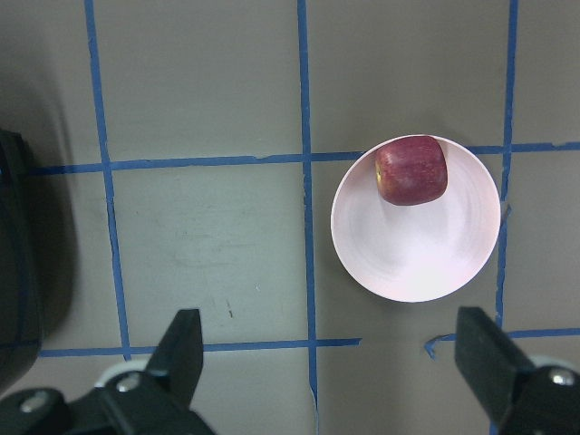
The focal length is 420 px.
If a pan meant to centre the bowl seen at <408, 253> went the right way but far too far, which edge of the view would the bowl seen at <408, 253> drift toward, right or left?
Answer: left
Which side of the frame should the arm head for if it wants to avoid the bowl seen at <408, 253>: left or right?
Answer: left
